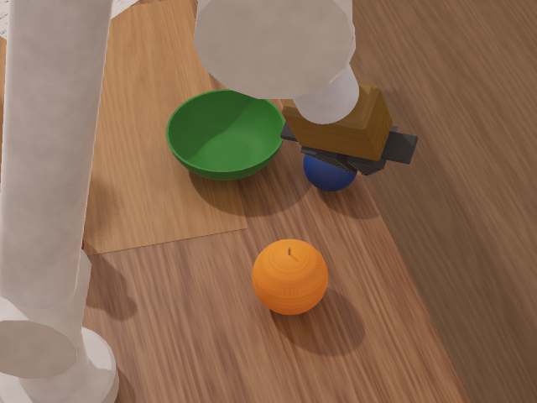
Seen from the camera, the bowl near 225,134 lies at a depth of 4.8 ft.
Between the spot at pixel 377,175 and the spot at pixel 87,226, the one that lies farther from the camera is the spot at pixel 377,175.
Straight-line distance, the spot at pixel 377,175 to the bowl near 225,134: 3.9 ft.
The z-distance from the camera to the spot at pixel 278,52 is 2.3 ft.
The estimated depth of the spot at pixel 274,7 from the camera is 2.2 ft.
As the crow flies, the spot at pixel 274,7 to the spot at pixel 87,226 is 2.4 ft.
